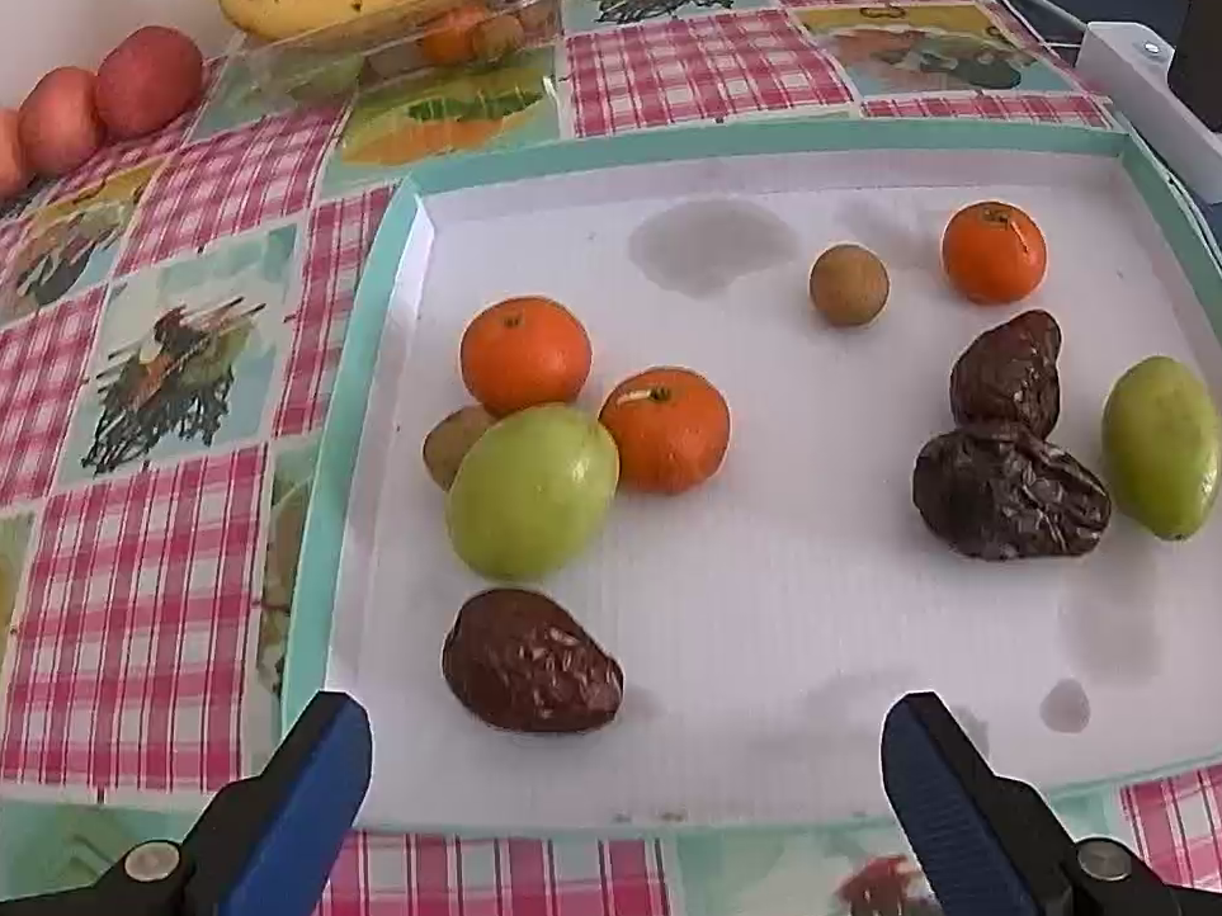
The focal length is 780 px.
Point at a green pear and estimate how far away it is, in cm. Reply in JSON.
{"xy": [529, 497], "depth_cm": 19.1}
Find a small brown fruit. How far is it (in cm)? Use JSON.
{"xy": [847, 286], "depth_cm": 23.0}
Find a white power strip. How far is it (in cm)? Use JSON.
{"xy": [1121, 62], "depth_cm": 28.2}
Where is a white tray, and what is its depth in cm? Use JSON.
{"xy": [768, 607], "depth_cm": 20.5}
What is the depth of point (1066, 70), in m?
0.302
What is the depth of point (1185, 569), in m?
0.188
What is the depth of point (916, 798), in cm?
9.6
